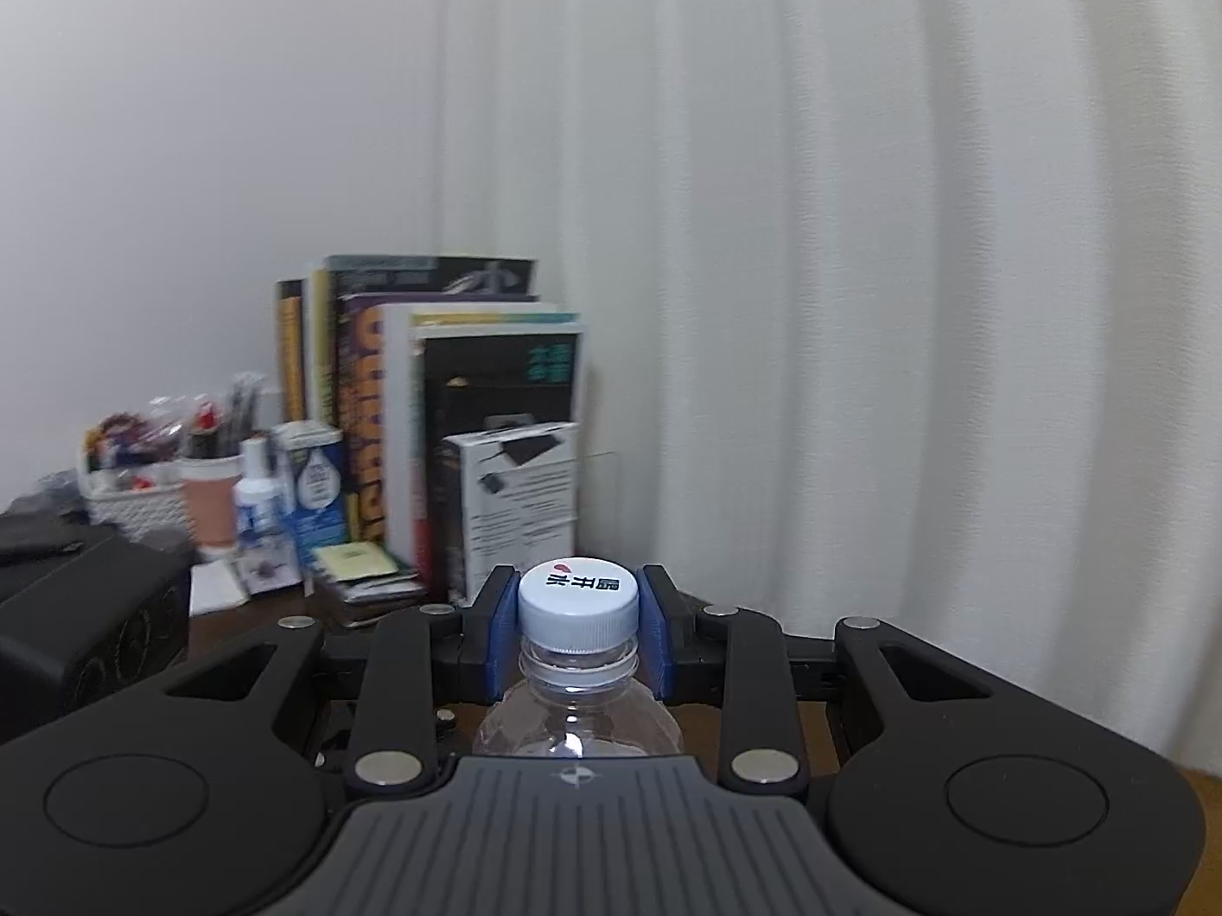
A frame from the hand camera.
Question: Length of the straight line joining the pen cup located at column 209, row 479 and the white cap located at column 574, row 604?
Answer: about 22.4 inches

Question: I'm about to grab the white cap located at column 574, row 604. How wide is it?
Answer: about 0.9 inches

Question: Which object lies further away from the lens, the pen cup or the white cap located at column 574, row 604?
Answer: the pen cup

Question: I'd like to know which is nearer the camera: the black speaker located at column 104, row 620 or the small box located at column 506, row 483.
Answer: the black speaker

